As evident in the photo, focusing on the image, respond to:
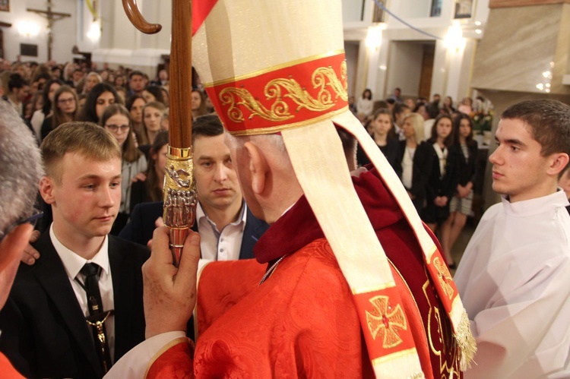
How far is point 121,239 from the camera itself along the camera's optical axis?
193 cm

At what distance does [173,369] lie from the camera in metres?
1.23

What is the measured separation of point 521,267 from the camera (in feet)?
6.67

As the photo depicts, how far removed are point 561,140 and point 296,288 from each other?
1550mm

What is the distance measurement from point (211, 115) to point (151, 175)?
124 cm

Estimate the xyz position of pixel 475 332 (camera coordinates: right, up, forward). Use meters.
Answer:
(0.74, -0.55, 2.00)

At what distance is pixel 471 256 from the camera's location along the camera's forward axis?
2.38 meters

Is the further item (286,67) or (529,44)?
(529,44)

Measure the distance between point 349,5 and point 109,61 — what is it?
8684 mm

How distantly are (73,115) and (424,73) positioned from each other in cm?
1490

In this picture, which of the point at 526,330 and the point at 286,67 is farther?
the point at 526,330

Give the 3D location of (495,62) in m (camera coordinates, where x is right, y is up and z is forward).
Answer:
(1.80, 1.09, 4.41)

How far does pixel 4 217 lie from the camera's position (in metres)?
0.82

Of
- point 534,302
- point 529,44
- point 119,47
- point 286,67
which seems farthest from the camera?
point 119,47

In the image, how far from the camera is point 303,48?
4.12 ft

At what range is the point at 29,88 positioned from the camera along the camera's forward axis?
845 centimetres

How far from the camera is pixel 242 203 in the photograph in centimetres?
242

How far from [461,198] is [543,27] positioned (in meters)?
2.33

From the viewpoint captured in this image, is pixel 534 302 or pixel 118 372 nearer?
pixel 118 372

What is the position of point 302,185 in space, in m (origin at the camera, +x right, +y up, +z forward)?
(0.04, 0.01, 1.19)

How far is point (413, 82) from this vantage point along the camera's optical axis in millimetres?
17688

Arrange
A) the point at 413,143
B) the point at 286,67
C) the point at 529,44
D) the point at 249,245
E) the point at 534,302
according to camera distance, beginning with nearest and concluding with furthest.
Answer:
the point at 286,67 → the point at 534,302 → the point at 249,245 → the point at 529,44 → the point at 413,143

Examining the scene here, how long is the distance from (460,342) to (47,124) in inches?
185
